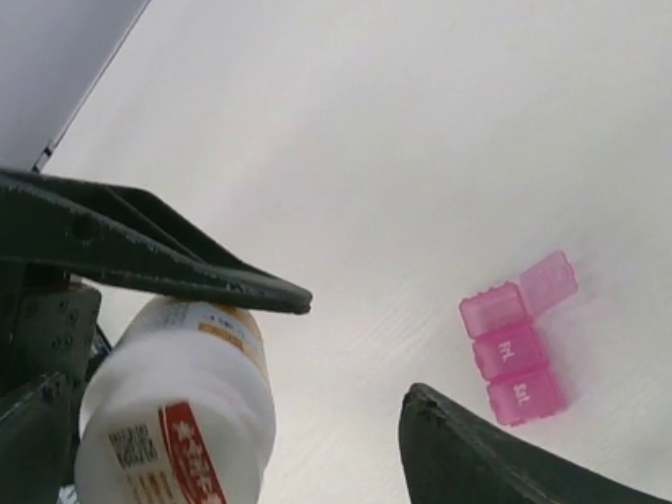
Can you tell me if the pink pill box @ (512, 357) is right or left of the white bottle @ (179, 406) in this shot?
right
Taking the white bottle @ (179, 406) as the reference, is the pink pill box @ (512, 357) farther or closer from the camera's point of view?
farther
